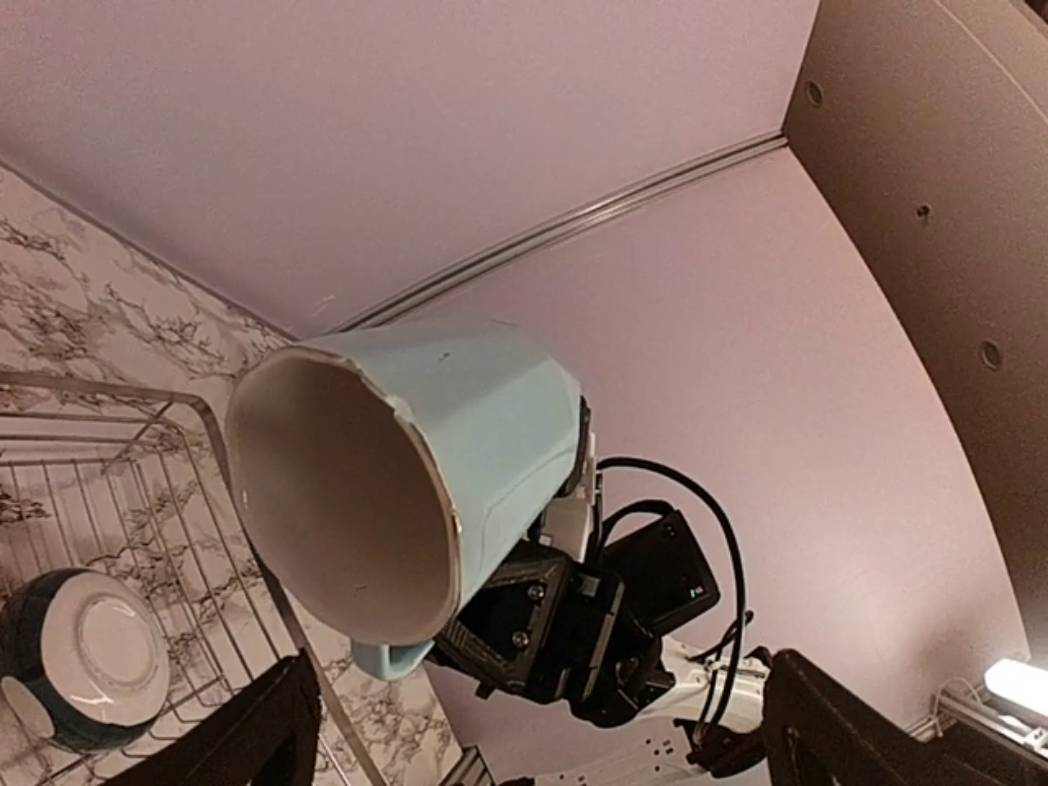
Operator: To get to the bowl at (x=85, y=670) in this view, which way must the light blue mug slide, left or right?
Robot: Left.
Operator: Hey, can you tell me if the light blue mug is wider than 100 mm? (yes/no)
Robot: No.
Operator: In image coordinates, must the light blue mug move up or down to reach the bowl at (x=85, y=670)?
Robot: Down.
